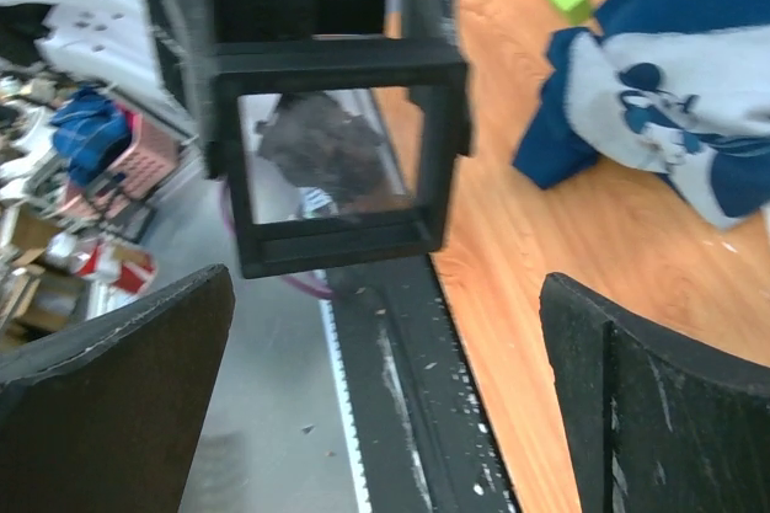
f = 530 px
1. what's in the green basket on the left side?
The basket on the left is pink, not green, and it has something blue and fabric-like in it.
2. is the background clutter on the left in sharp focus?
No, the clutter on the left is blurry.
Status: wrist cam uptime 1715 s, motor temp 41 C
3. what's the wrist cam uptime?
The wrist cam uptime is 1715 s.
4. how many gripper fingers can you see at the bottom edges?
Two
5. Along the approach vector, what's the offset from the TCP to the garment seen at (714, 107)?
Roughly 7.8 inches
